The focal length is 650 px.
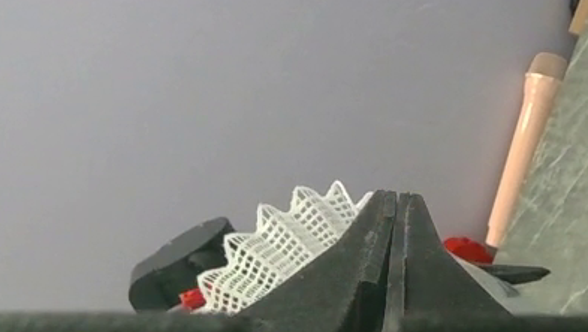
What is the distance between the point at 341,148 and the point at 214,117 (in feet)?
0.455

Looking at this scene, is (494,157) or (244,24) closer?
(244,24)

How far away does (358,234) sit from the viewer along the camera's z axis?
0.113 m

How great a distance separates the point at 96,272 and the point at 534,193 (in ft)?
1.507

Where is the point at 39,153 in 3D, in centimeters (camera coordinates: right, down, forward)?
(-23.4, -1.4, 66.8)

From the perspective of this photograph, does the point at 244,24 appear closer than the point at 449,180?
Yes

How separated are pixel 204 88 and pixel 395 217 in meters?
0.578

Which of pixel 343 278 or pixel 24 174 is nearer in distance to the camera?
pixel 343 278

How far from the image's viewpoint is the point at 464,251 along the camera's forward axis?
732 mm

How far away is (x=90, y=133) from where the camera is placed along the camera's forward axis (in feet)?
2.206

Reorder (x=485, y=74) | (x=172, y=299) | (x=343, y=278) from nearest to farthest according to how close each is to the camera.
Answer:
(x=343, y=278) < (x=172, y=299) < (x=485, y=74)

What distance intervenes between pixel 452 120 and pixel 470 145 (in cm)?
3.9

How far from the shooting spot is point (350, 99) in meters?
0.711

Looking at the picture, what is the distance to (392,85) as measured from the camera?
0.716 metres

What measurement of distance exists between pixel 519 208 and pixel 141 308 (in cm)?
45.5

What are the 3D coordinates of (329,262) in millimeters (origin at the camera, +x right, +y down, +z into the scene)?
(6, 15, 101)

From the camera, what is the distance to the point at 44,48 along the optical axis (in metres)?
0.651

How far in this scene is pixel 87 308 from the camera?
70.2 centimetres

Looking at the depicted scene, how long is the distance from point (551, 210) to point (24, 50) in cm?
53.3

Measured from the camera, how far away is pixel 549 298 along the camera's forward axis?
1.983ft

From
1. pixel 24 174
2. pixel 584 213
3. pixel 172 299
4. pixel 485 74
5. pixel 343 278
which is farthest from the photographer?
pixel 485 74

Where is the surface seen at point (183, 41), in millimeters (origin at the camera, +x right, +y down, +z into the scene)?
(-106, -125, 671)

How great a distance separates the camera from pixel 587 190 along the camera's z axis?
597 mm
